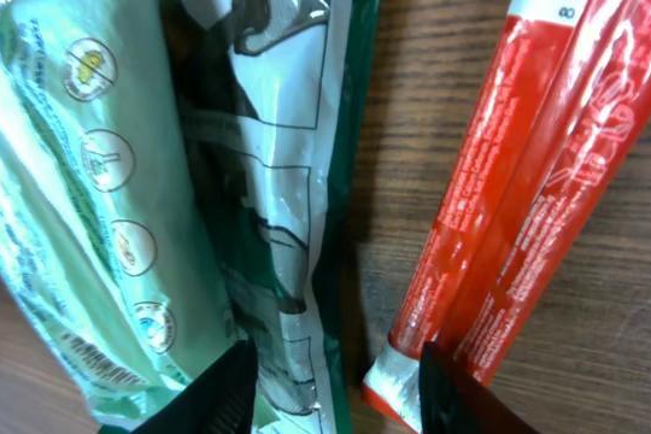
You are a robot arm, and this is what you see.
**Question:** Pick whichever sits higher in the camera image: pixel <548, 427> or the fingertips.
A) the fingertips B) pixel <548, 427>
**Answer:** A

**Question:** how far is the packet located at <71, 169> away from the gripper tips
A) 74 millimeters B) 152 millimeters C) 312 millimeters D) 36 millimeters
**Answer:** A

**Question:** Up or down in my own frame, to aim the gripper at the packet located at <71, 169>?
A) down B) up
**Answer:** B

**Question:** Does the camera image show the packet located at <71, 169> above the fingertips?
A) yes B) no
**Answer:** A

